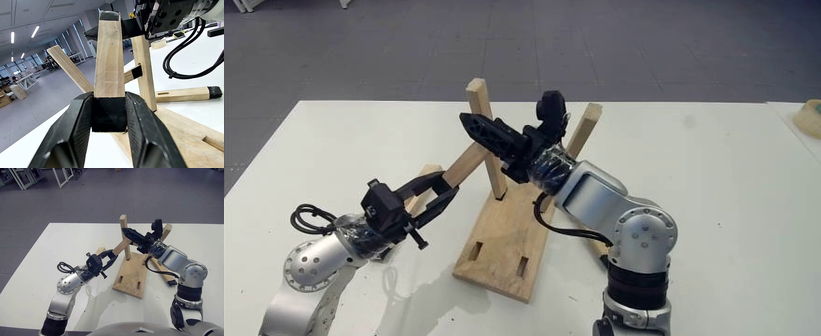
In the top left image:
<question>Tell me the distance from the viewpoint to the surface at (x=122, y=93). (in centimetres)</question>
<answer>9.4 cm</answer>
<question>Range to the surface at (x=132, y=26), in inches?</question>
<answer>6.7 in</answer>
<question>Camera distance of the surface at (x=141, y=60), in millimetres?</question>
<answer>234 mm</answer>
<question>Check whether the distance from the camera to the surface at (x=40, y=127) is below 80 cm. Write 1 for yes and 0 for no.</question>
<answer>1</answer>
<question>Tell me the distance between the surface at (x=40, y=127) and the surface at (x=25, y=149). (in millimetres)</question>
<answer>89 mm</answer>
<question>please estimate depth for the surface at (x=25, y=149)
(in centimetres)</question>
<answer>33.5 cm</answer>
